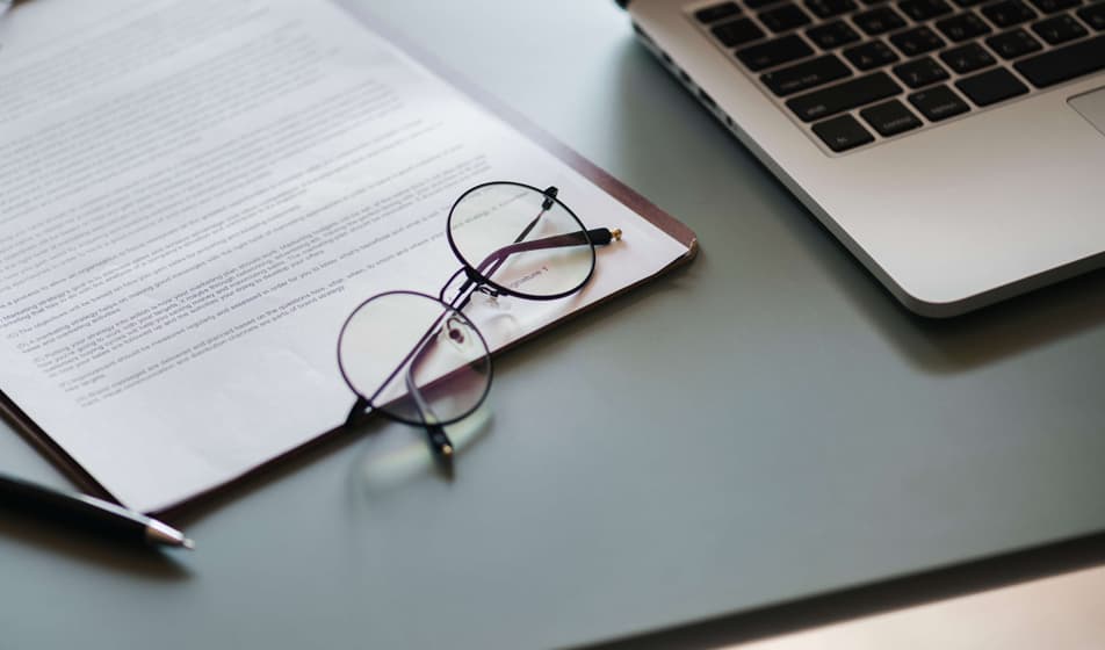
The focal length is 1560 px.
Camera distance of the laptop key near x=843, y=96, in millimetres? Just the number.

580

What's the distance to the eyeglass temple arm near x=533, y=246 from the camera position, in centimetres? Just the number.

54.9

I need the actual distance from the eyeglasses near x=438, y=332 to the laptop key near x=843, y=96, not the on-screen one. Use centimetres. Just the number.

18.0

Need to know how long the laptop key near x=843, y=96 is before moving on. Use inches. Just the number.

1.6

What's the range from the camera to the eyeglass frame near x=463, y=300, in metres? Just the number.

0.531

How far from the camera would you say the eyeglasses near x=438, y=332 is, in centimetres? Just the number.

51.8

